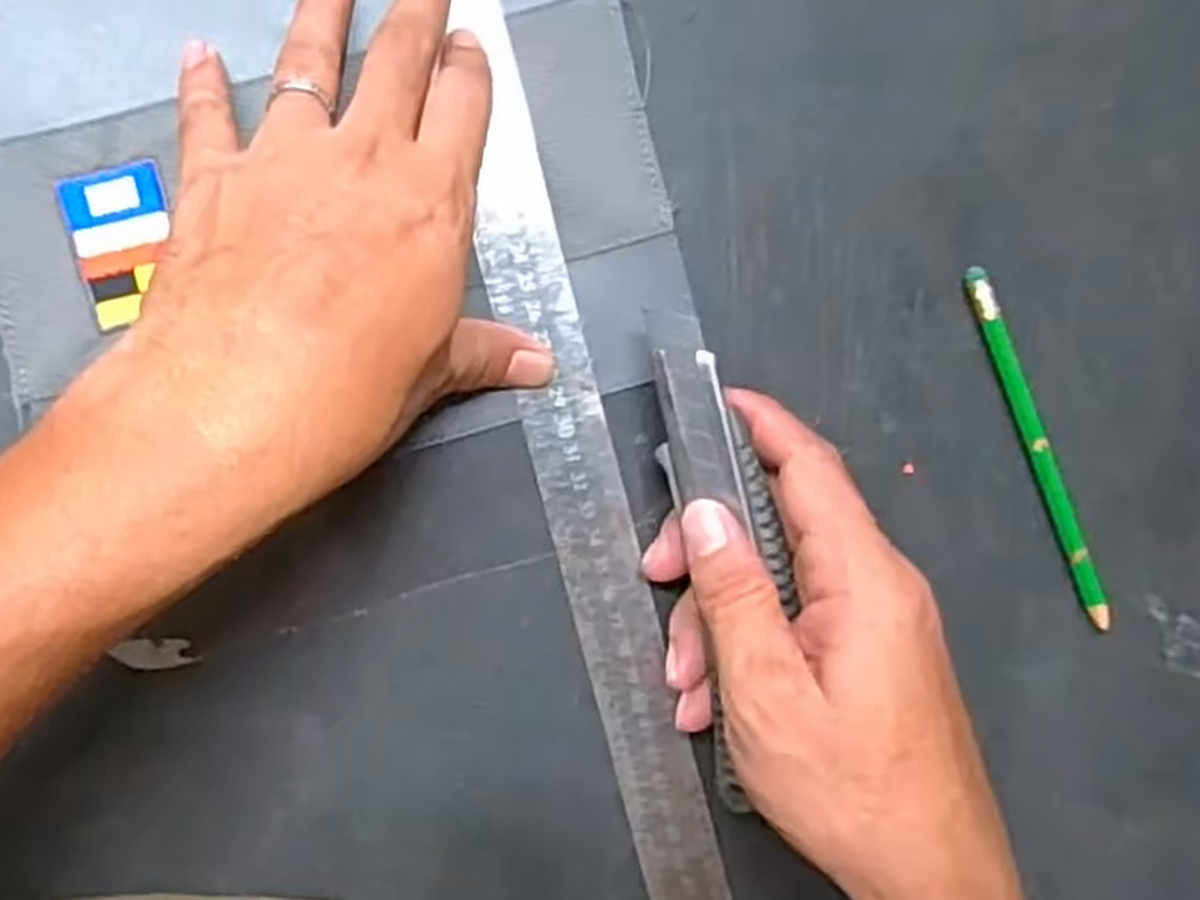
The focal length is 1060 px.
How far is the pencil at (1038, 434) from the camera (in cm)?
37.6
